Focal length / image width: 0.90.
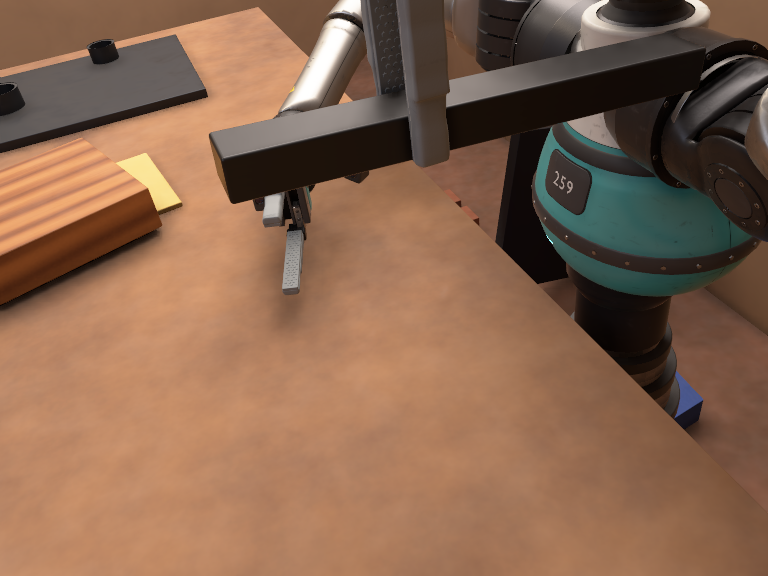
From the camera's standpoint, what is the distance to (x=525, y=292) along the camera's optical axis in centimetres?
74.6

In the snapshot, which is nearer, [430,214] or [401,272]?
[401,272]

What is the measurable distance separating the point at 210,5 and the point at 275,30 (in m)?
2.15

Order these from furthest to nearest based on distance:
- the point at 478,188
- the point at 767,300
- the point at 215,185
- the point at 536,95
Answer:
the point at 478,188 → the point at 767,300 → the point at 215,185 → the point at 536,95

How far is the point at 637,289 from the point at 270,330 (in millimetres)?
377

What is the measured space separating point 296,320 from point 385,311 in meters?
0.10

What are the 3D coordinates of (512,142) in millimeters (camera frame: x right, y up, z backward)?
(319, 361, -1726)

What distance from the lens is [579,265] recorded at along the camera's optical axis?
0.69 metres

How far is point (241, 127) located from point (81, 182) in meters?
0.68

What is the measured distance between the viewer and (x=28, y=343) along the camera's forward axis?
2.576 feet

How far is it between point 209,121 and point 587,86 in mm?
946

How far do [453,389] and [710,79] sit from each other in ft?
1.10

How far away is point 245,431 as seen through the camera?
642 mm

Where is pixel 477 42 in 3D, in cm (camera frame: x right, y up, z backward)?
(10.3, 27.0, -76.3)

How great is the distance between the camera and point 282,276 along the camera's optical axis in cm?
82.4

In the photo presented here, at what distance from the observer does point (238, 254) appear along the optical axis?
2.863 ft

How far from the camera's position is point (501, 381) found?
0.65 meters

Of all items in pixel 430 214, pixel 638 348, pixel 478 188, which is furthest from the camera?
pixel 478 188

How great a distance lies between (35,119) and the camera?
127.0 cm

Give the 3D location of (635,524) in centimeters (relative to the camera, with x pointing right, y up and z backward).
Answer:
(18.9, -17.7, -52.1)

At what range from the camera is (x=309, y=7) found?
3627 mm

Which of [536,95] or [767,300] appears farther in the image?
[767,300]

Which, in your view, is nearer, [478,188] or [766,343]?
[766,343]
